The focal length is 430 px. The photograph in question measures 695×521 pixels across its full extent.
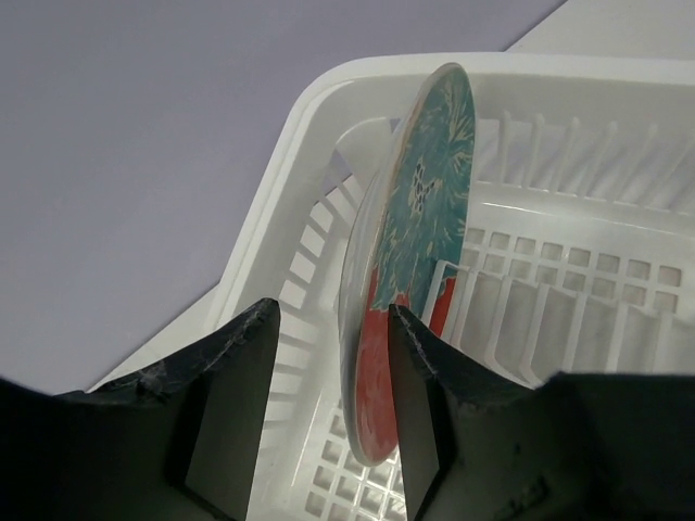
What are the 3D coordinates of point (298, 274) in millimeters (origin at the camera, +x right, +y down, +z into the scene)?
(-34, 7, 298)

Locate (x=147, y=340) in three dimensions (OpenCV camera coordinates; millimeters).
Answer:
(-198, 75, 418)

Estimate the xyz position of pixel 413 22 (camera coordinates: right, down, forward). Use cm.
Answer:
(5.0, -18.5, 32.4)

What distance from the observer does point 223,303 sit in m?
0.245

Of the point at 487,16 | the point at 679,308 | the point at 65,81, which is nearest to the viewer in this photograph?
the point at 65,81

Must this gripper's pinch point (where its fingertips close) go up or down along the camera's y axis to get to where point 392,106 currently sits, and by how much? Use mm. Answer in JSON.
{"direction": "up", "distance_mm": 117}

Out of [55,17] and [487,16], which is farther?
[487,16]

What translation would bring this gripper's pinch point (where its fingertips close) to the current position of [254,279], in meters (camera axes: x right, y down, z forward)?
(-0.049, -0.008, 0.105)

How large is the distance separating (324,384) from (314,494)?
81 mm

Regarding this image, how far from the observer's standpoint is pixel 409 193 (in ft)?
0.736

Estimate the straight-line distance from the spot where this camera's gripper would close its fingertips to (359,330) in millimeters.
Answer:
14

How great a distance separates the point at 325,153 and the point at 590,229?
0.208 metres

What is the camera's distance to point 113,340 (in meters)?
0.388

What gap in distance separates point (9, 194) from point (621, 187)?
38.4 centimetres

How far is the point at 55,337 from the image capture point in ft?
1.124

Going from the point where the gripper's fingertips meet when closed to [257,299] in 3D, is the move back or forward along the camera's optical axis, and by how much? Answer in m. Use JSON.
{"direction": "forward", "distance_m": 0.110}

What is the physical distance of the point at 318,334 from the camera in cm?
32.9

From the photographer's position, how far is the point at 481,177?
0.327 m

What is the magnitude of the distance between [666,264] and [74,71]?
39.1 centimetres

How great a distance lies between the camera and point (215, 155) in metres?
0.305

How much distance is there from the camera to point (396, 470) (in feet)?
1.014

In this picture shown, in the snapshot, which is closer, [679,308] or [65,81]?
[65,81]

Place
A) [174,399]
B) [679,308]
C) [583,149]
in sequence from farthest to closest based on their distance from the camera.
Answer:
[679,308]
[583,149]
[174,399]

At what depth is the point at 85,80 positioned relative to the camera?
22.0 cm

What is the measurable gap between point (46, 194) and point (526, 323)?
33.0 centimetres

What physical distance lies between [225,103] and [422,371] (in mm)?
252

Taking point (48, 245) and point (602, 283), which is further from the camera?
point (602, 283)
